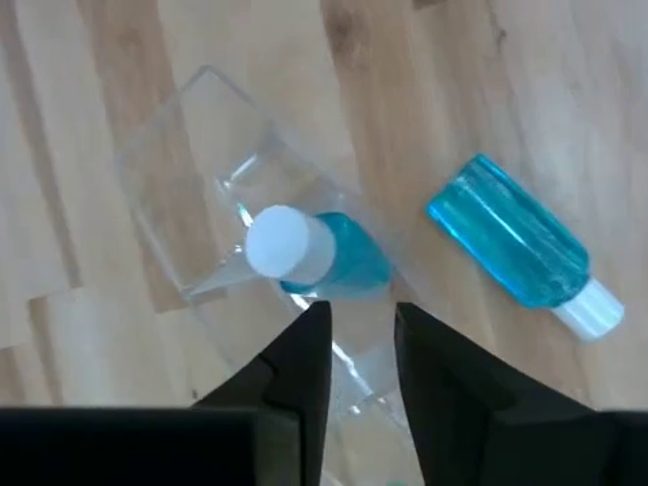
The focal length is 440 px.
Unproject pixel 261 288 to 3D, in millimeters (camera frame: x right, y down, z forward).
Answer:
(-34, 24, 234)

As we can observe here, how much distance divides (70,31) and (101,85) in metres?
0.038

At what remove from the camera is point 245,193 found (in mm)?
232

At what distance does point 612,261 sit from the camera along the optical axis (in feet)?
0.641

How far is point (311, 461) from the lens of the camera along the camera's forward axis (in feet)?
0.234

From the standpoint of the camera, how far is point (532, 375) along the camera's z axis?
20.6 cm

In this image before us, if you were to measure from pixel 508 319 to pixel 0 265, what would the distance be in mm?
299

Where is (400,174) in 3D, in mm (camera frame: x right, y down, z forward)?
(37, -33, 214)

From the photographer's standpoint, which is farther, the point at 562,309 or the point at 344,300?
the point at 344,300

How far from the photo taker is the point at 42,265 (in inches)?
10.42

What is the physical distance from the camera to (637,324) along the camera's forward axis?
0.194m

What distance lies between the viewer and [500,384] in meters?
0.064

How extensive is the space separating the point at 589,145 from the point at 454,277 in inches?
3.29

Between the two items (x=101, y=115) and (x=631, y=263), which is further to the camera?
(x=101, y=115)

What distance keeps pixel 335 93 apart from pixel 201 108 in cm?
7.3

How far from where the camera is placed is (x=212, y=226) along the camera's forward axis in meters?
0.238

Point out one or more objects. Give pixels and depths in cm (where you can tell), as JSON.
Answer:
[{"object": "blue tube", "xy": [342, 257], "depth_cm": 15.1}, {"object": "see-through plastic cup", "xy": [227, 215]}]

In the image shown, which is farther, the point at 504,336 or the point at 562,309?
the point at 504,336
